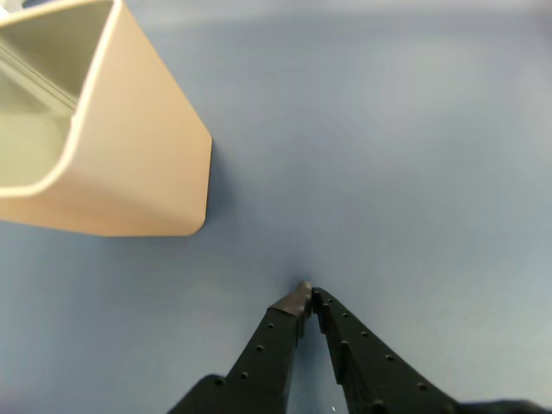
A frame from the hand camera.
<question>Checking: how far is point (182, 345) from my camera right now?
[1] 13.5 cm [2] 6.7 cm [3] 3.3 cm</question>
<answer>[1] 13.5 cm</answer>
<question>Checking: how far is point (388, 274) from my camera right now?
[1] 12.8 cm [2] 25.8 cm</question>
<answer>[1] 12.8 cm</answer>
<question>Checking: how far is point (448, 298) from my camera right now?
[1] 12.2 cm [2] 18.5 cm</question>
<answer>[1] 12.2 cm</answer>
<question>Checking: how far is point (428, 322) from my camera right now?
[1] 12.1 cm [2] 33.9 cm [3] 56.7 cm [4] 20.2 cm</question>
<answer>[1] 12.1 cm</answer>
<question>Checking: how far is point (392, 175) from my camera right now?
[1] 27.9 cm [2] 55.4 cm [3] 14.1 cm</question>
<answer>[3] 14.1 cm</answer>
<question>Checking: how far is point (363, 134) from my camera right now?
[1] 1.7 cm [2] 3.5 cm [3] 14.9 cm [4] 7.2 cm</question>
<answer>[3] 14.9 cm</answer>
